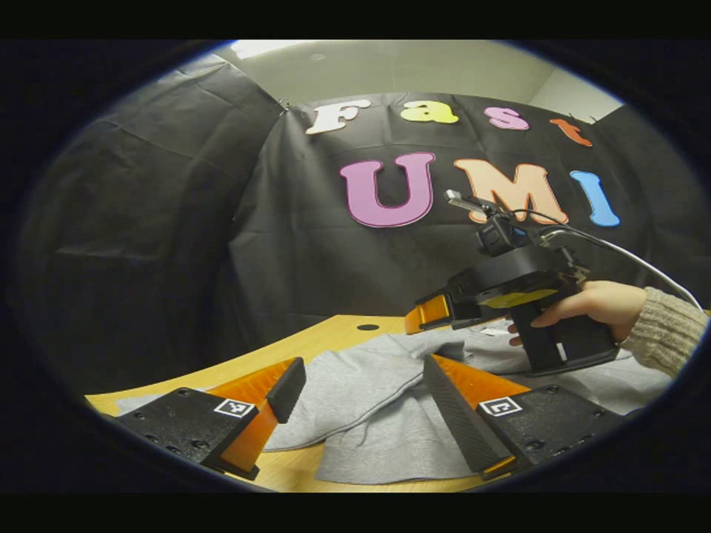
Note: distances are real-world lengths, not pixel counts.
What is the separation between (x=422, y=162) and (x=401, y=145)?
0.10 metres

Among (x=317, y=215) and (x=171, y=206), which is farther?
(x=317, y=215)

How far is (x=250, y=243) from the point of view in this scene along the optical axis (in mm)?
773

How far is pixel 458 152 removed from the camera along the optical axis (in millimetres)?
653

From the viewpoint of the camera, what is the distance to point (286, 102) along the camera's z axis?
828mm

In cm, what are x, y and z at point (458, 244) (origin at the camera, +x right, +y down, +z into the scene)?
(30.2, -7.6, 65.0)

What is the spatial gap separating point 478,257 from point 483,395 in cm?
64.0

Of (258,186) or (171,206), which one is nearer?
(171,206)

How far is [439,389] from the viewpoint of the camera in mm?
104

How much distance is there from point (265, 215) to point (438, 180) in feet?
1.94

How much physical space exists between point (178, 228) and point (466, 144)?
95.4 cm

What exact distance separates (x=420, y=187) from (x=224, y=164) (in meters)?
0.65

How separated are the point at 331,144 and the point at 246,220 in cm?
43.4

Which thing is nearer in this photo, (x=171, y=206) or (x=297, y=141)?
(x=171, y=206)

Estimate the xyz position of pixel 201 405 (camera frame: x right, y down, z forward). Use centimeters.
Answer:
(-6.3, 6.1, 6.3)

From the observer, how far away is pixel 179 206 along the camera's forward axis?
51.1 cm

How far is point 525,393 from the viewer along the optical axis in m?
0.07

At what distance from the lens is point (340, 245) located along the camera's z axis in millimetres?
743

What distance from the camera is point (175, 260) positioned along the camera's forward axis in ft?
1.71

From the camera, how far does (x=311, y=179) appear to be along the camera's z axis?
766 mm

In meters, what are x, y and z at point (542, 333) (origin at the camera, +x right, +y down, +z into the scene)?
(0.179, 0.072, 0.167)
